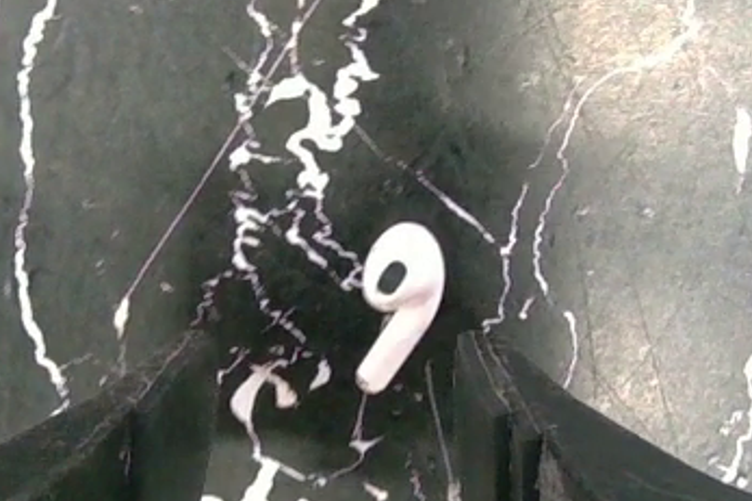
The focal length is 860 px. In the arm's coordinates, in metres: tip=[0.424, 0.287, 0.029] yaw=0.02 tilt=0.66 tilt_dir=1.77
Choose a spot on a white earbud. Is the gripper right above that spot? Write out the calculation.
White earbud: pixel (410, 302)
Going straight down, the gripper lands at: (343, 329)
Gap right in the picture ~ 0.013 m
Gap up in the picture ~ 0.006 m
Picture right, in the arm's axes = (cos(yaw), sin(yaw)) = (cos(0.02), sin(0.02)) = (1.000, 0.020)
Picture up, in the arm's axes = (-sin(yaw), cos(yaw)) = (-0.020, 1.000)
Move = gap right * picture right + gap up * picture up = 0.013 * (1.000, 0.020) + 0.006 * (-0.020, 1.000) = (0.013, 0.006) m
Target = tip + move = (0.424, 0.287) + (0.013, 0.006) = (0.437, 0.293) m
Length of the move = sqrt(0.013**2 + 0.006**2) = 0.014 m
Lined up (within 0.02 m)? 0.014 < 0.02, so yes
